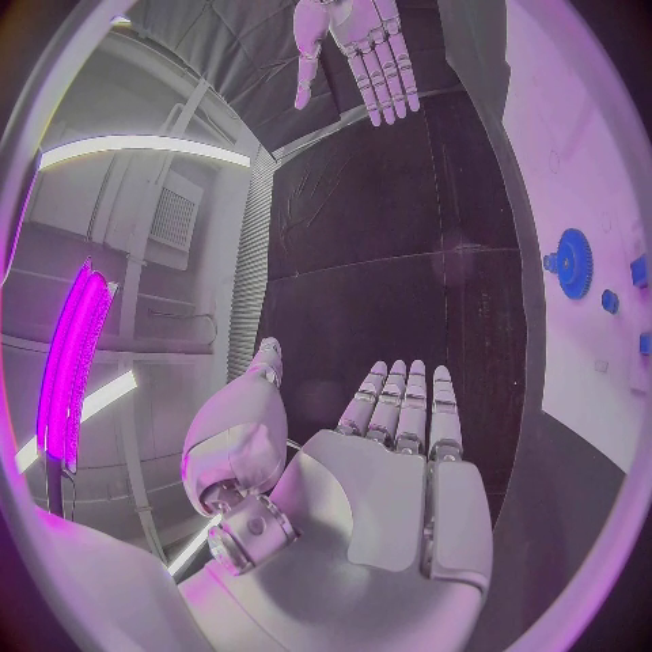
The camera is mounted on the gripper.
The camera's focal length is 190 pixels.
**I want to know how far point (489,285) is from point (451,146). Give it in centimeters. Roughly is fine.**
~52 cm

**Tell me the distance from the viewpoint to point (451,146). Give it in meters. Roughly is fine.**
~0.56 m

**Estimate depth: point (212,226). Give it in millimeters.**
~1408 mm

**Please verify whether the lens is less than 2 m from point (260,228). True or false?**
true

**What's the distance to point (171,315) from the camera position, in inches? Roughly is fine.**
~46 in

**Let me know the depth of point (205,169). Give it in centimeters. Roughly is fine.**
~128 cm

